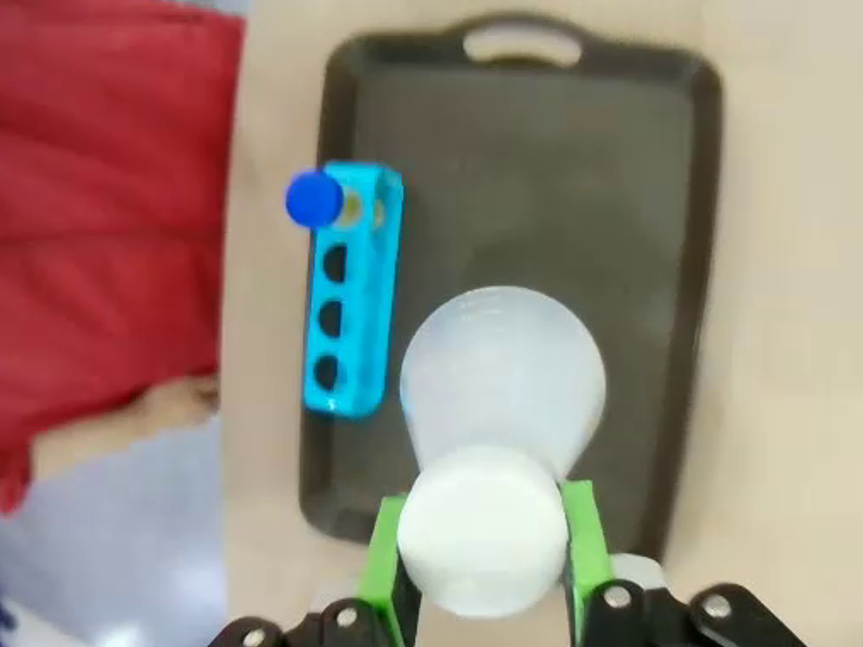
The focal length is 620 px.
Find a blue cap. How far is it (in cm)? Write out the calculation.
Pixel: (314, 196)
Opposite edges: (314, 171), (314, 227)
Size in the image = 227 − 171 = 56 px
Actual size ≈ 3.4 cm
Depth = focal length × actual size ÷ size in the image = 620 × 3.4 ÷ 56 = 37.6 cm
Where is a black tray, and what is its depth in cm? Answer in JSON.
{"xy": [562, 183], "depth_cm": 42.0}
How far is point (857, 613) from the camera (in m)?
0.406
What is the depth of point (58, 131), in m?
0.371
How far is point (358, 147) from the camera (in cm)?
45.4
